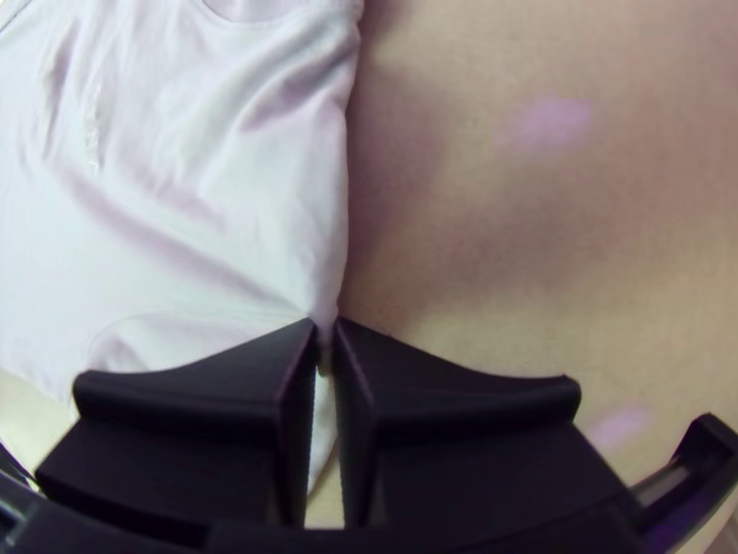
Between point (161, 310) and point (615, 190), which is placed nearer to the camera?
point (615, 190)

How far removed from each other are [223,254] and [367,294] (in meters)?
0.06

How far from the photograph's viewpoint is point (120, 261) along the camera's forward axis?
5.90 inches

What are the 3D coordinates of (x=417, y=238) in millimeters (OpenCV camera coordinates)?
(17, -13, 122)

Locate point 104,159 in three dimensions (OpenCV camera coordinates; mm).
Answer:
(-144, -61, 144)

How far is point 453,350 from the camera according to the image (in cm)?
12.6

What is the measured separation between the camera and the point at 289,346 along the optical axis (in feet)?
0.25

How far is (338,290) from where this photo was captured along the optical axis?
0.12 meters

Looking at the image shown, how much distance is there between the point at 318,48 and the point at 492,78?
0.219 ft

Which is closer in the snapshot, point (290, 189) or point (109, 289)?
point (290, 189)

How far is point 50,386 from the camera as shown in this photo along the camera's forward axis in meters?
0.18

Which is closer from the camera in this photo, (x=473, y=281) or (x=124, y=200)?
(x=473, y=281)

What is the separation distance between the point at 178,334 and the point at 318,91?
12.0 cm

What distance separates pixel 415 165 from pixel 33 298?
0.29 metres

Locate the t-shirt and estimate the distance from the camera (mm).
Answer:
(247, 227), 125 mm

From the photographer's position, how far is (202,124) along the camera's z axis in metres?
0.13

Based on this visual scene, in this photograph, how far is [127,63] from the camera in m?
0.13

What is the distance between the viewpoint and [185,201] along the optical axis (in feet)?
0.44
